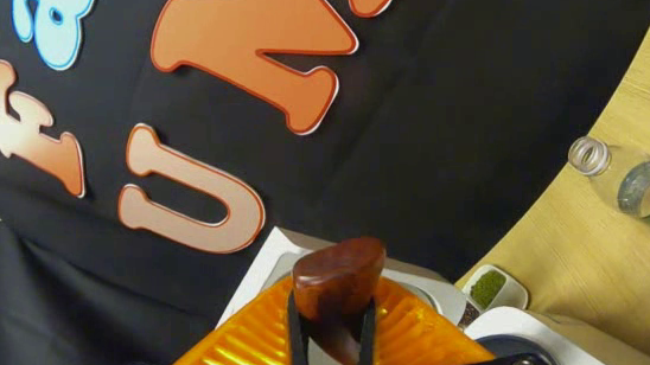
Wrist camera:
> How far into the scene is the bottle seen at 636,181, counting from the camera? Give it in cm.
The bottle seen at 636,181 sits 25 centimeters from the camera.
> How far into the scene is pixel 448,160, counting from the camera? Give it in cm.
Pixel 448,160 sits 61 centimeters from the camera.
> How far into the scene is pixel 638,84, counting from the camera? Give it in cm.
Pixel 638,84 sits 41 centimeters from the camera.
> How far into the scene is pixel 414,276, counting from the camera? Give it in cm.
Pixel 414,276 sits 32 centimeters from the camera.
> How far into the scene is pixel 543,32, counting from the camera? Give it in cm.
Pixel 543,32 sits 47 centimeters from the camera.
> How far into the scene is pixel 179,331, counting from the camera? Give it in cm.
Pixel 179,331 sits 88 centimeters from the camera.
> Pixel 460,303 further away than pixel 220,81? (yes/no)
No.
> Please determine how far apart the bottle seen at 636,181 and pixel 179,331 are. Give it in cm.
The direct distance between the bottle seen at 636,181 and pixel 179,331 works out to 99 centimeters.
